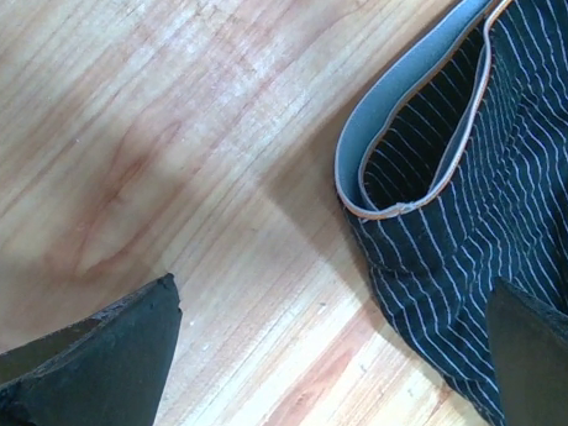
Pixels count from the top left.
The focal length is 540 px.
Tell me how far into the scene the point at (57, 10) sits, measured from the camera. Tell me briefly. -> It's roughly 12.6 cm from the lens.
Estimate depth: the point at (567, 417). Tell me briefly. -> About 9.1 cm from the camera.
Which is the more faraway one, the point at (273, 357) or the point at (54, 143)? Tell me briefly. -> The more distant is the point at (273, 357).
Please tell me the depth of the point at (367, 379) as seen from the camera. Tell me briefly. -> About 20.2 cm from the camera.
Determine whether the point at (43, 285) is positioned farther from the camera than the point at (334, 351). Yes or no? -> no
